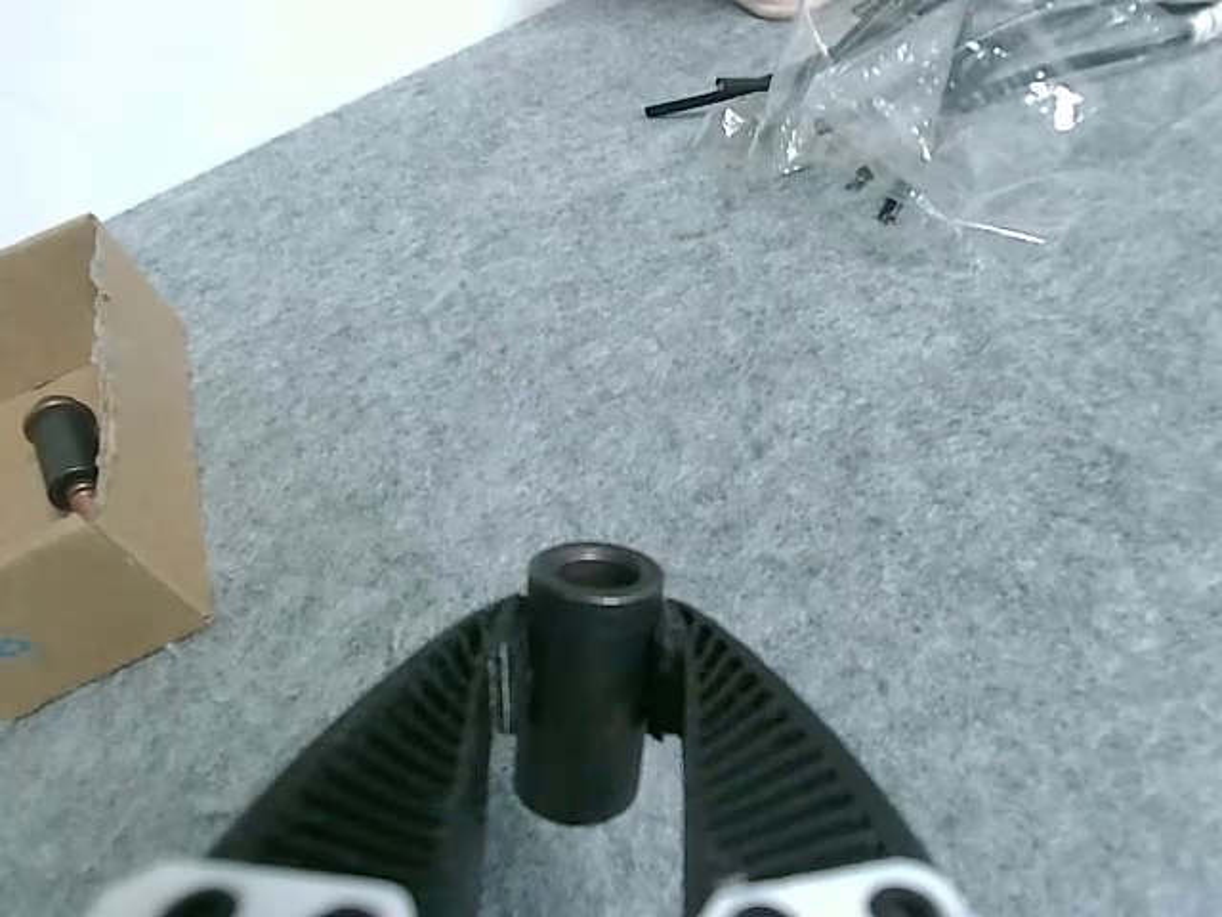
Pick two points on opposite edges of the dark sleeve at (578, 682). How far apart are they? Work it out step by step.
Real size ≈ 2.2 cm
Opposite edges: (511, 673), (653, 693)
Size in the image = √((653 − 511)² + (693 − 673)²) = 143 px
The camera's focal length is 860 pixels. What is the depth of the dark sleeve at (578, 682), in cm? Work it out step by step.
Depth = focal length × real size / size in the image = 860 × 2.2 / 143 = 13.2 cm
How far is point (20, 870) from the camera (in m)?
0.203
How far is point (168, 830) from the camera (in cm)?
20.2
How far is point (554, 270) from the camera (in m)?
0.304
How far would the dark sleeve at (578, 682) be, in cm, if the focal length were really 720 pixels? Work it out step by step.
Depth = focal length × real size / size in the image = 720 × 2.2 / 143 = 11.1 cm
